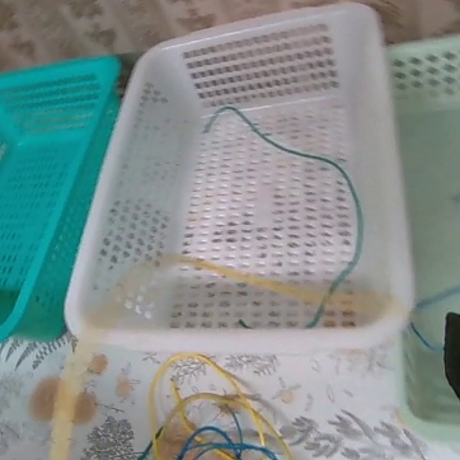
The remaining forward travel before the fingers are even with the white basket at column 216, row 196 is 0.405 meters.
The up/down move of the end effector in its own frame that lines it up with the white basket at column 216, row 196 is 0.195 meters down.
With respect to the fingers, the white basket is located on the right.
